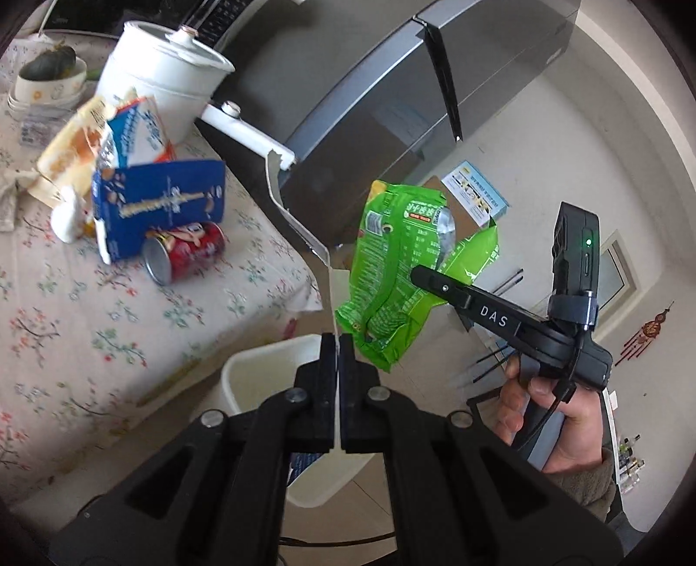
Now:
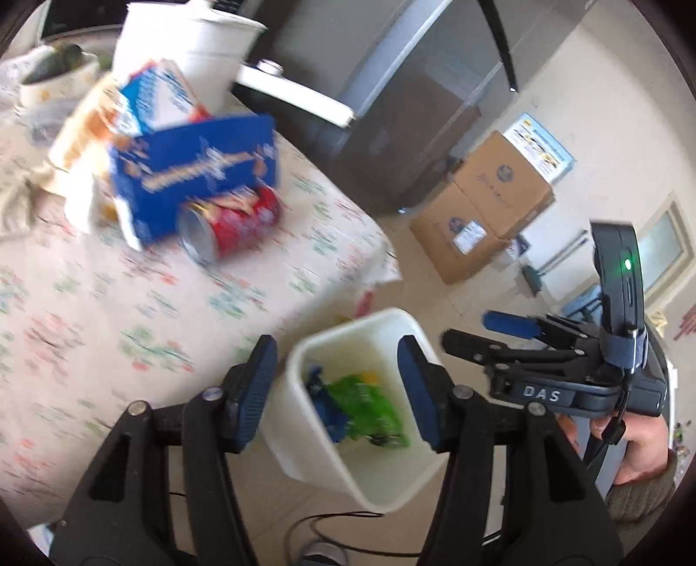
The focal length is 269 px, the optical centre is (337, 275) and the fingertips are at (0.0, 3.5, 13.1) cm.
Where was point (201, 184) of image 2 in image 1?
[163, 216]
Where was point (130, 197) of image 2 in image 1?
[106, 219]
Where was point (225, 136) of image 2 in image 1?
[187, 177]
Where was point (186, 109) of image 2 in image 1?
[157, 147]
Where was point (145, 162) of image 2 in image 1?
[121, 192]
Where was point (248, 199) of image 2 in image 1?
[198, 233]
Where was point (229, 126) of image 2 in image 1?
[190, 168]
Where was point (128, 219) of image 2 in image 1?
[103, 237]
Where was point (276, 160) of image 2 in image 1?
[224, 199]
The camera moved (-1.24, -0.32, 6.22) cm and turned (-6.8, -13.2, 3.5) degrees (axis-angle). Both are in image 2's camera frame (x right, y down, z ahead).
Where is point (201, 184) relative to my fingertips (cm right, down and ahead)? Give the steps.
Same point in image 1: (163, 216)
Lens distortion: too large to triangulate
Depth ~ 21.2 cm
Right of the camera ~ -12.3 cm
Down from the camera ~ -8.2 cm
Offset = (right, down, depth) - fingertips = (-12.3, -8.2, 21.2) - (0.0, 3.5, 13.1) = (-12.3, -11.7, 8.1) cm
Between the fingers? no
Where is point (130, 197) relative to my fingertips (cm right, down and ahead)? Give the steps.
Same point in image 1: (106, 219)
Lens distortion: too large to triangulate
Depth ~ 16.2 cm
Right of the camera ~ -16.7 cm
Down from the camera ~ -6.2 cm
Offset = (right, down, depth) - fingertips = (-16.7, -6.2, 16.2) - (0.0, 3.5, 13.1) = (-16.7, -9.7, 3.1) cm
Between the fingers? no
